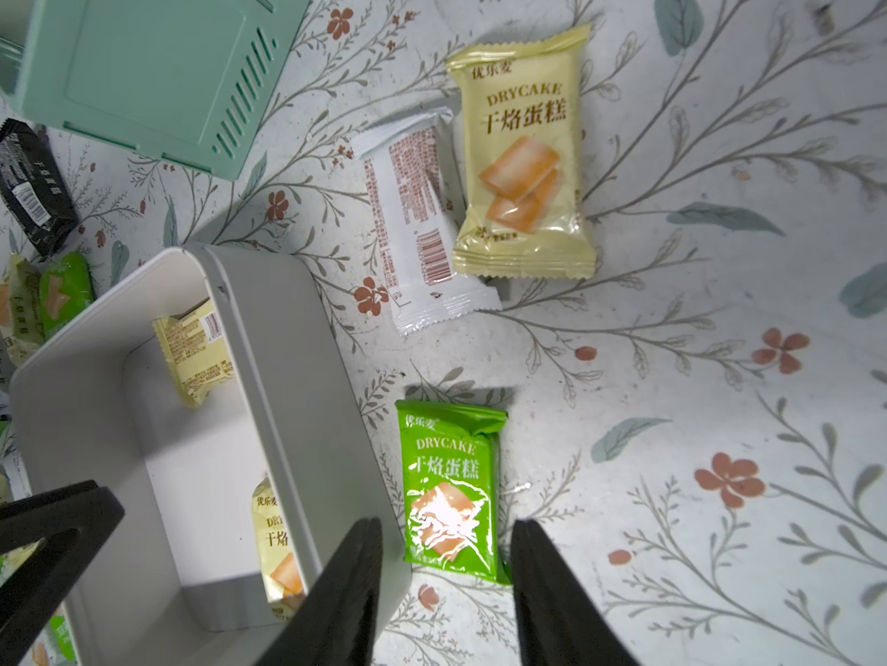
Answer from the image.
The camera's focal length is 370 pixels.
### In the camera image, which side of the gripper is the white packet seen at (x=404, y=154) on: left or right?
left

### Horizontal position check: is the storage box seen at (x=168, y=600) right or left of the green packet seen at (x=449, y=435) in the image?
left

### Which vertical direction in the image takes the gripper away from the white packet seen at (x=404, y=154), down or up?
down

